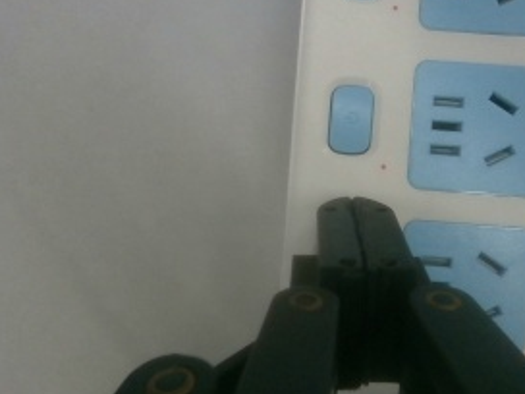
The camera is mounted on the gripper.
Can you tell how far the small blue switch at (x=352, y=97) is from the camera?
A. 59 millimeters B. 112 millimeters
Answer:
B
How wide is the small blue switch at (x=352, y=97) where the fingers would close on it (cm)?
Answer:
1.1 centimeters.
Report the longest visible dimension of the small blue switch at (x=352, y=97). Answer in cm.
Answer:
1.8 centimeters.
